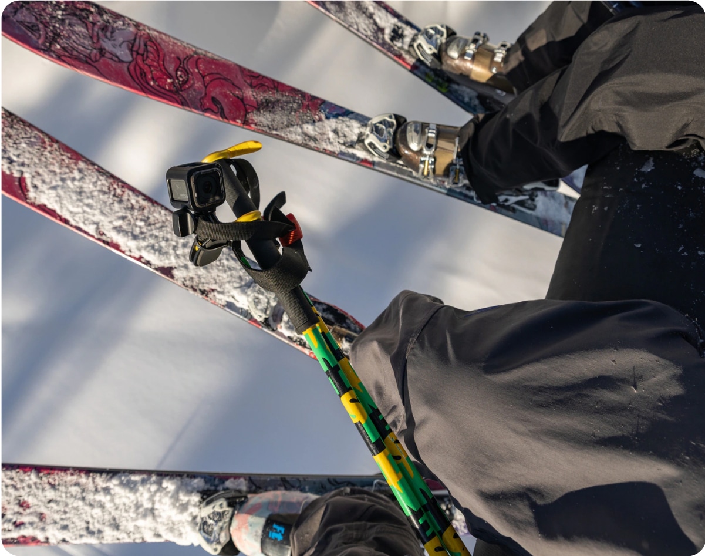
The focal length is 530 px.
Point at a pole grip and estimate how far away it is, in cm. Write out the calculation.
Location: (267, 253)
Edge pixels: (218, 160), (307, 327)
Apparent size = sqrt((307 - 218)^2 + (327 - 160)^2) = 189 px
Physical size ≈ 22.8 cm
Depth = focal length * physical size / apparent size = 530 * 22.8 / 189 = 63.9 cm
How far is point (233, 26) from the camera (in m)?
1.045
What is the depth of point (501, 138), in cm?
77.9
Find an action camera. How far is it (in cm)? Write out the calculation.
Location: (196, 186)
Edge pixels: (167, 183), (224, 189)
Apparent size = sqrt((224 - 167)^2 + (189 - 183)^2) = 57 px
Physical size ≈ 6.4 cm
Depth = focal length * physical size / apparent size = 530 * 6.4 / 57 = 59.5 cm
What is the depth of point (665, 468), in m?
0.425
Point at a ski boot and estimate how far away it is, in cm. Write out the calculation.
Location: (438, 157)
Edge pixels: (367, 125), (535, 199)
Apparent size = sqrt((535 - 367)^2 + (199 - 125)^2) = 184 px
Physical size ≈ 32.4 cm
Depth = focal length * physical size / apparent size = 530 * 32.4 / 184 = 93.3 cm
